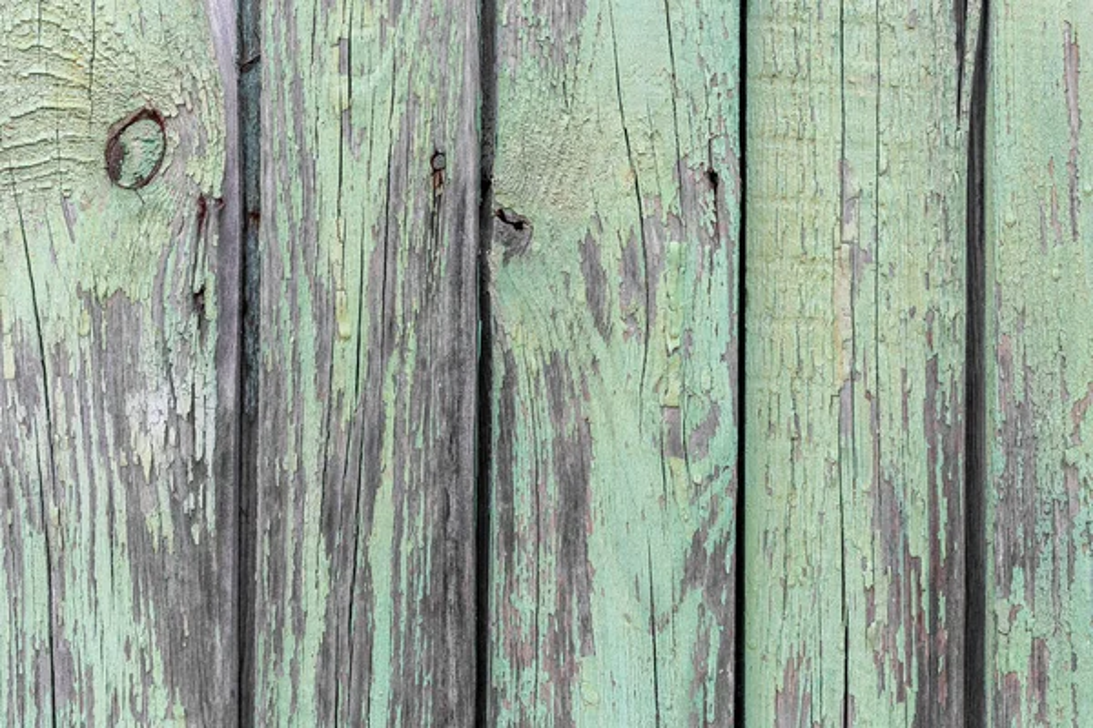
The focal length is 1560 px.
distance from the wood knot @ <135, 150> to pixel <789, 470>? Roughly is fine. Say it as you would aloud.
Three hundred ten millimetres.
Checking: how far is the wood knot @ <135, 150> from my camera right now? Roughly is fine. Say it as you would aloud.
Six hundred sixty millimetres.
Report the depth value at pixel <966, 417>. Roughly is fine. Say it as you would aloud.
Six hundred seventy millimetres.
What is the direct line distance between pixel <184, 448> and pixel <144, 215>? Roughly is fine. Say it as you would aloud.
One hundred millimetres.
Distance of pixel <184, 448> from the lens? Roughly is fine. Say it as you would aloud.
Six hundred fifty-eight millimetres.
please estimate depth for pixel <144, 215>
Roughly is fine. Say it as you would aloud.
Six hundred sixty millimetres.
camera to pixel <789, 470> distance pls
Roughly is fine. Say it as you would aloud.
Six hundred sixty-five millimetres.
